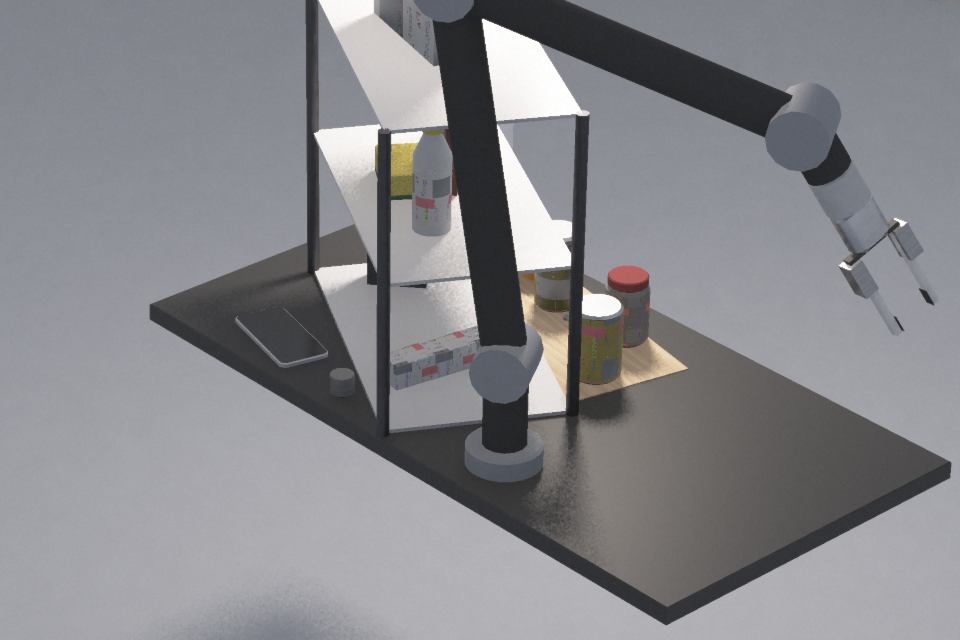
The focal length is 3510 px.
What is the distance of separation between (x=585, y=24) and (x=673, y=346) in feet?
2.623

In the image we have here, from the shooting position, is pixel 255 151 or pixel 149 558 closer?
pixel 149 558

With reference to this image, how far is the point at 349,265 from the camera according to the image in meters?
5.225

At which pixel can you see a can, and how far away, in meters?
(601, 339), 4.896 meters

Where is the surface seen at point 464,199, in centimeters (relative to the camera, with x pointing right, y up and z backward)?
(-2.0, 15.6, -454.0)

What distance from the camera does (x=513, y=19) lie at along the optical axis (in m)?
4.386

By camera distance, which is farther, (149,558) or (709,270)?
(709,270)

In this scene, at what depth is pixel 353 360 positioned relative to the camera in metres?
4.973

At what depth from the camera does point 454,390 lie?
4.904 meters

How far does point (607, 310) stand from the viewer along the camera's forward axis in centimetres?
489.8

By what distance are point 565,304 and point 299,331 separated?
0.392 m

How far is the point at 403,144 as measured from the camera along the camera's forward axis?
497.9cm

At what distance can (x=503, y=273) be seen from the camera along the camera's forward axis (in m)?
4.580

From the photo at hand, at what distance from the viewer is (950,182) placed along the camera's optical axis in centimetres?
721.9

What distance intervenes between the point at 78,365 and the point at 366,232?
1775 mm

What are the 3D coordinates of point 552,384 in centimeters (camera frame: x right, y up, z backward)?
(10.2, -9.0, -492.3)

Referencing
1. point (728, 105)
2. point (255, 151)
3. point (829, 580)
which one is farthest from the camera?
point (255, 151)

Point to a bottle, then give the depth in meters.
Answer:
(432, 185), 4.780 meters

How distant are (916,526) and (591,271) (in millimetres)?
1062
